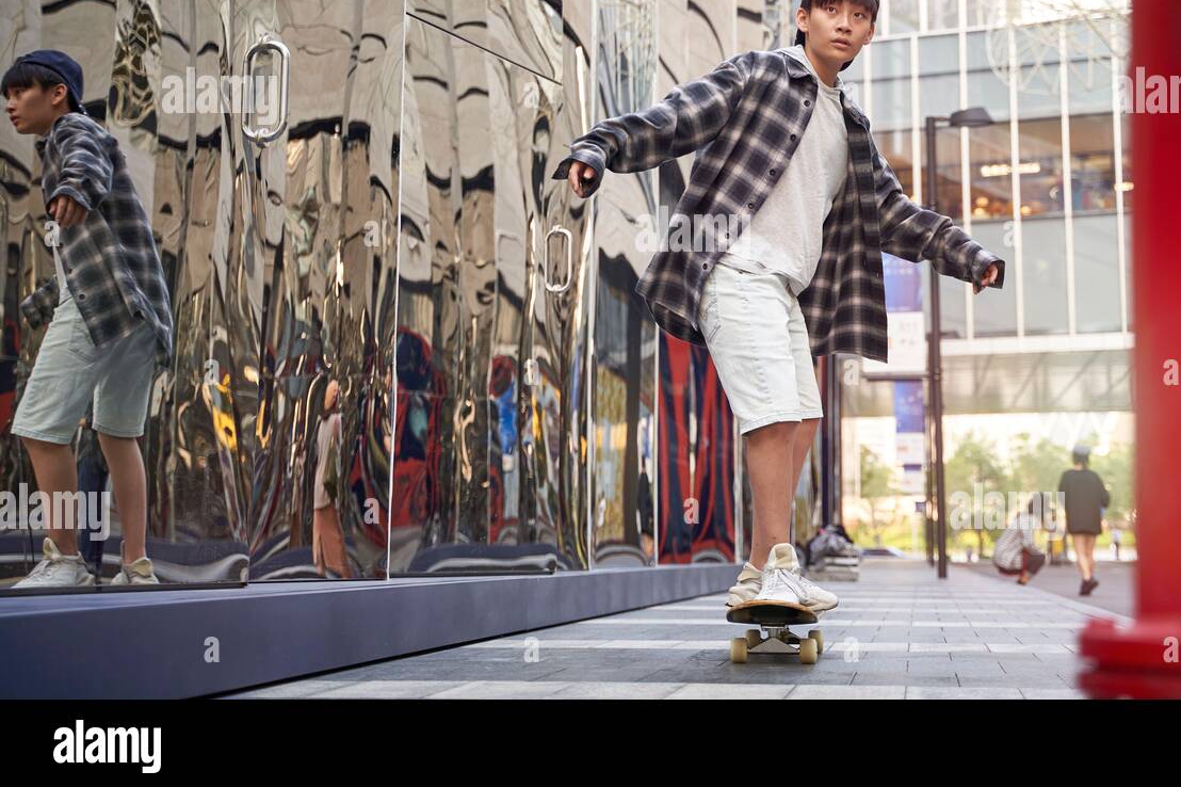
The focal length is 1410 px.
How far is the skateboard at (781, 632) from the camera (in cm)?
411.3
